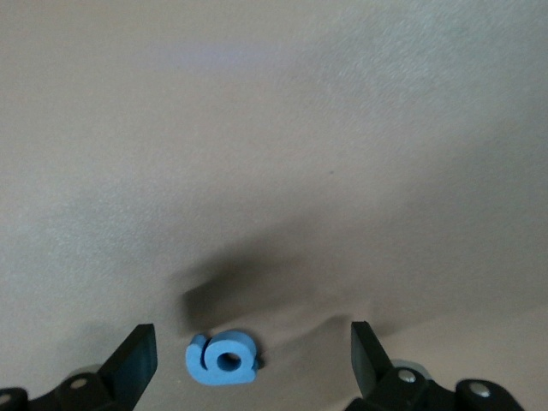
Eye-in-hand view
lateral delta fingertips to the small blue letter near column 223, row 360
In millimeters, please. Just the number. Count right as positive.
-15
